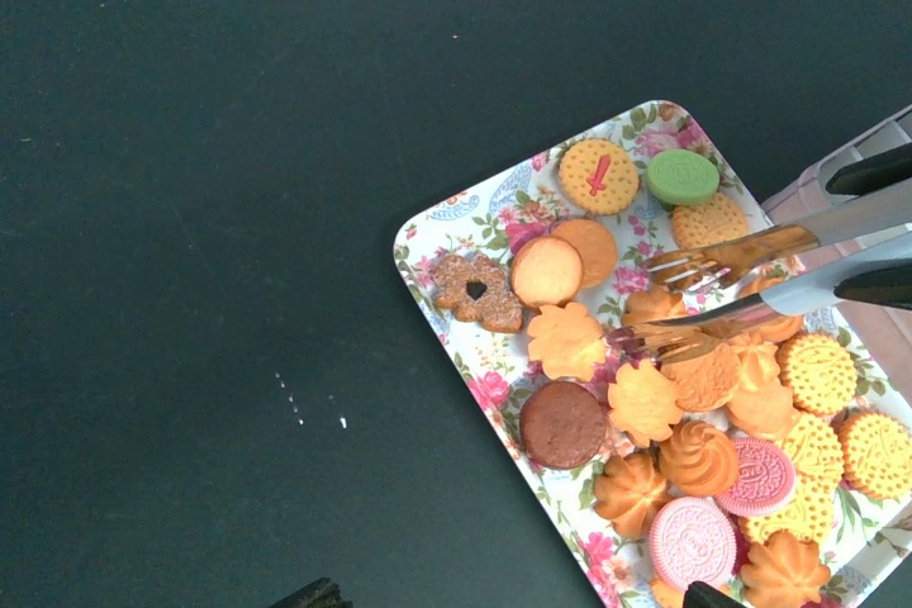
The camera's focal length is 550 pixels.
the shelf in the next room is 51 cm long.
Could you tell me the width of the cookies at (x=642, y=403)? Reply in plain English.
The width of the cookies at (x=642, y=403) is 3.8 centimeters.
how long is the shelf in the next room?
the shelf in the next room is 51 cm long.
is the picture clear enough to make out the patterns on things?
yes, it's clear enough to see the printed and embossed patterns.
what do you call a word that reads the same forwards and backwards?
it's called a palindrome.
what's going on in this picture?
a floral tray full of assorted cookies sits on a dark surface, with a fork-tipped gripper reaching in over it from the right.
